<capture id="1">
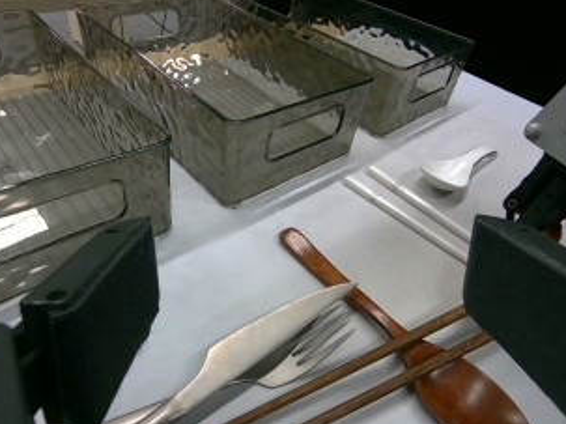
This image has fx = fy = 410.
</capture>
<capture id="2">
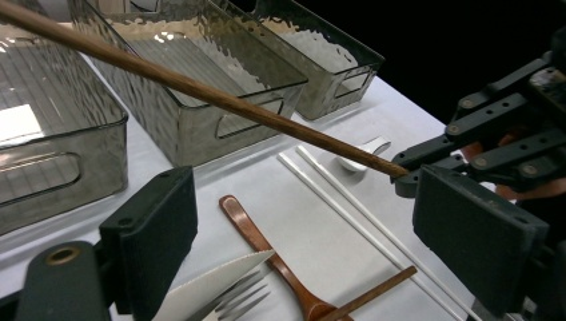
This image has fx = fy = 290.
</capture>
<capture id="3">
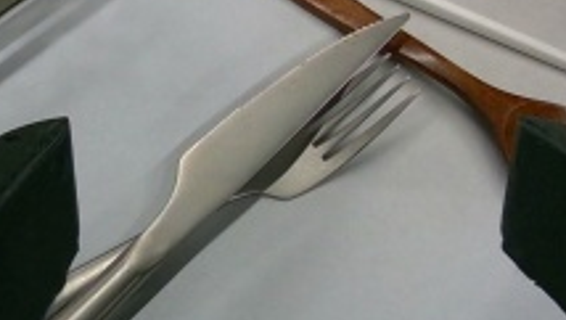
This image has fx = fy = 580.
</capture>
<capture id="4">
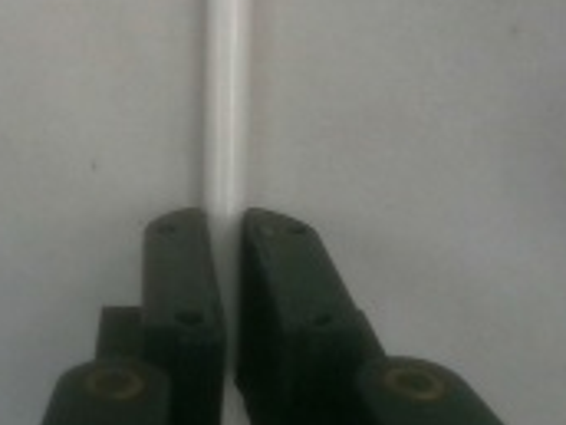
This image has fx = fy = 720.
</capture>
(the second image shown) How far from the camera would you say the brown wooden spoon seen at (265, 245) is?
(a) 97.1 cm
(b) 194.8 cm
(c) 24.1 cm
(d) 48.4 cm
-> c
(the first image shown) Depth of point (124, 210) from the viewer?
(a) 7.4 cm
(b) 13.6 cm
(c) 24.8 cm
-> c
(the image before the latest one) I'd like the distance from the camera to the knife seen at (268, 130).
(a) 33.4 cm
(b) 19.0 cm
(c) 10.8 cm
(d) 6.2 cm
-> b
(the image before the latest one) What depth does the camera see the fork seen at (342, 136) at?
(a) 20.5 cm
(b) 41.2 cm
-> a
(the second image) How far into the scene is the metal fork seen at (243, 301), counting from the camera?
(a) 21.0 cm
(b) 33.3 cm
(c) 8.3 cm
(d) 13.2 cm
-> a
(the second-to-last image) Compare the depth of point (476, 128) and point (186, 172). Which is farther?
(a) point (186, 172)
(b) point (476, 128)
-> b
